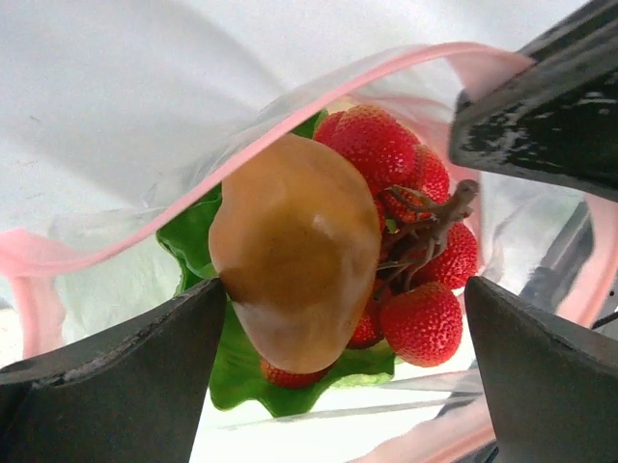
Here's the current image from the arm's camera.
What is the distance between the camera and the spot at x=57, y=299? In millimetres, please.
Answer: approx. 391 millimetres
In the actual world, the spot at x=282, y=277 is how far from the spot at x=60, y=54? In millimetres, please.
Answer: approx. 371 millimetres
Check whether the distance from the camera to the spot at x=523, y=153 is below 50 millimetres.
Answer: no
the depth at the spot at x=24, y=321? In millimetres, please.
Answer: approx. 385 millimetres
